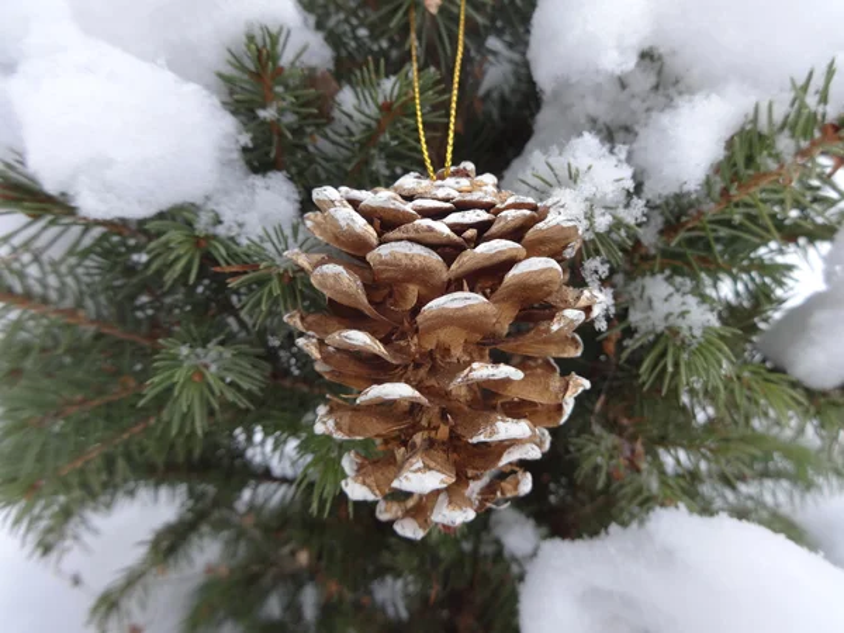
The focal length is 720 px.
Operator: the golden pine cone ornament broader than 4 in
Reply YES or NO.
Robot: NO
